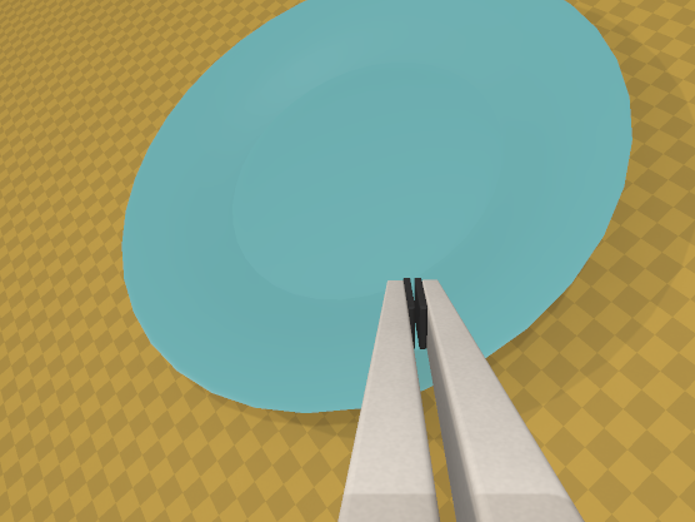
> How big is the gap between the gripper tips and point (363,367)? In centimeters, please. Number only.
6.5
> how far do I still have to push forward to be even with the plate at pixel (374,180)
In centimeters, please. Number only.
12.1
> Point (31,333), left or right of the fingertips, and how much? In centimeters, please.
left 18.8
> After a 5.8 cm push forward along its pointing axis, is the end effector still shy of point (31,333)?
yes
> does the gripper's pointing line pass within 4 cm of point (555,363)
no
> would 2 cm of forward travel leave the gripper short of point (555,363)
yes
